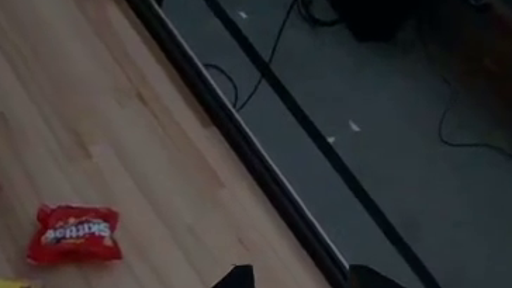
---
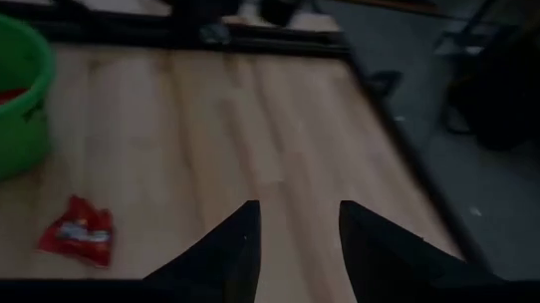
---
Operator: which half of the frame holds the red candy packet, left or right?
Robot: left
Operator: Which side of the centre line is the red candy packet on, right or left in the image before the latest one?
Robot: left
